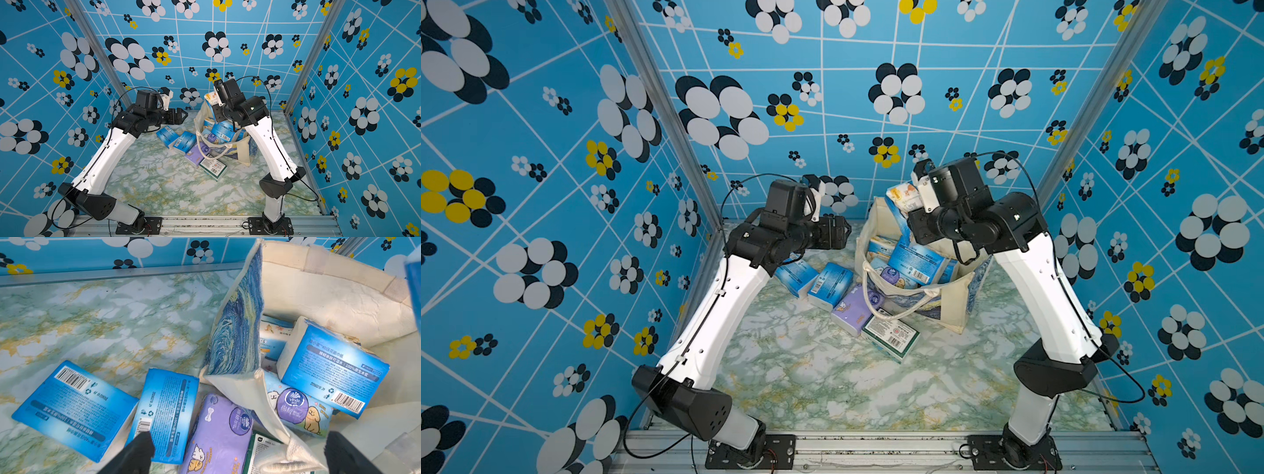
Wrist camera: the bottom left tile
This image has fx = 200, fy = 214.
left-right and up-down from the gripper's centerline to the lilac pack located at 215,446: 1.3 inches left and 9.3 inches down
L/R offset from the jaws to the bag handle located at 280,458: 1.9 inches right
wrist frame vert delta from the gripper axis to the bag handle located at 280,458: 4.9 inches down
